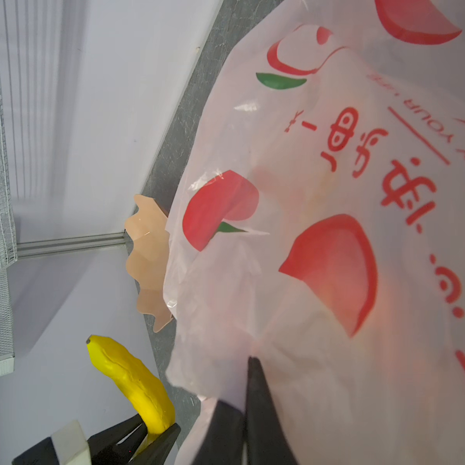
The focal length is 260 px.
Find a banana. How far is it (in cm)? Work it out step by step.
Pixel: (142, 388)
Opposite edges: (97, 335), (169, 426)
Size in the image = √((169 − 97)² + (426 − 335)²) = 116 px
Physical size ≈ 12.4 cm
Depth = focal length × physical size / size in the image = 260 × 12.4 / 116 = 27.8 cm
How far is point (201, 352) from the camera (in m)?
0.096
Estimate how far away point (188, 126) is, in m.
0.477
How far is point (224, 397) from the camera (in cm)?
7.3
